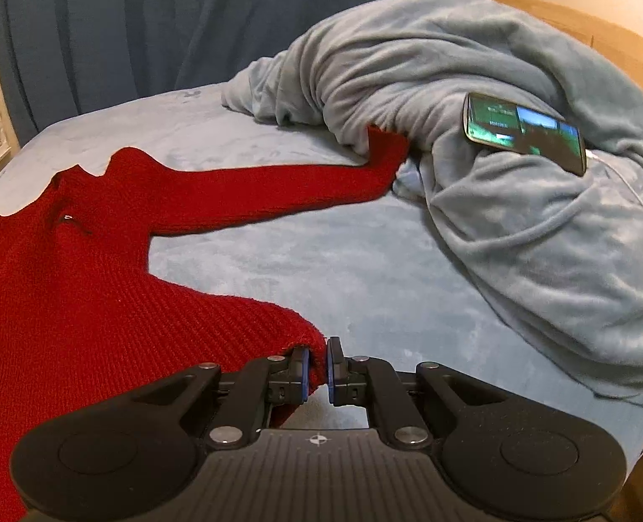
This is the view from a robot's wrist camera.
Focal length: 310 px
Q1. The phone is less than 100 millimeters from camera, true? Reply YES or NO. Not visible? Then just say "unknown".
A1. NO

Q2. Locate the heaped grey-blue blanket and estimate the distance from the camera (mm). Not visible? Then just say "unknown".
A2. <490, 156>, 285 millimeters

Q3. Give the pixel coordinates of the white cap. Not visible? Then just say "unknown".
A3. unknown

